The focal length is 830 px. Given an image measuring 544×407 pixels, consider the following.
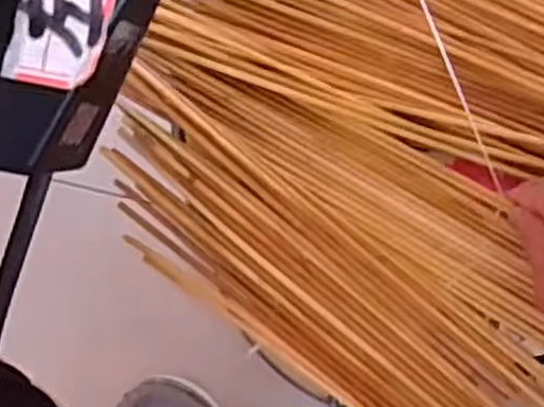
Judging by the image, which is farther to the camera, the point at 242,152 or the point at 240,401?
the point at 240,401

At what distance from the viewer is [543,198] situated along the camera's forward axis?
0.366 m

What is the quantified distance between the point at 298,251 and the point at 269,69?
0.094m

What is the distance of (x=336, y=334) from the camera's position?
40.7 cm

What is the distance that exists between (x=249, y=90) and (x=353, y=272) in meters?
0.105

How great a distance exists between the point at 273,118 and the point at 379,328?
0.380 ft

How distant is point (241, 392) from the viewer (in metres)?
0.744

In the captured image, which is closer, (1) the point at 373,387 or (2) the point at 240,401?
(1) the point at 373,387

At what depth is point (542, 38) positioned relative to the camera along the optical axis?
0.421 metres

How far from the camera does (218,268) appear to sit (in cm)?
42.8

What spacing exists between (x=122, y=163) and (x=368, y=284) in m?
0.140

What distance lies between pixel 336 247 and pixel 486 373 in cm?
9.4

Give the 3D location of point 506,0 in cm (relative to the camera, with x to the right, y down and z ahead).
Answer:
(12.5, -10.8, 42.6)

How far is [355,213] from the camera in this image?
410mm

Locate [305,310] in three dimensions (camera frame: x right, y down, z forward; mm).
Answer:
(17, 51, 411)

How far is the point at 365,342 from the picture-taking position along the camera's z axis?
40.6 centimetres

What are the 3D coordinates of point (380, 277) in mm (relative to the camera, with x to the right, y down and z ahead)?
(53, 36, 409)

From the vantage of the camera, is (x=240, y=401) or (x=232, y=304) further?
(x=240, y=401)

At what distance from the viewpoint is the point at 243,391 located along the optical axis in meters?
0.745

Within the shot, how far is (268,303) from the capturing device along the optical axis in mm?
419

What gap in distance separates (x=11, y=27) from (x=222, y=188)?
0.239m

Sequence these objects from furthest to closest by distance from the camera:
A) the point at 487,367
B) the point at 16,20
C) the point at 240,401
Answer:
the point at 240,401 > the point at 487,367 > the point at 16,20

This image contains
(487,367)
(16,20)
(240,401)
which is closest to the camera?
(16,20)
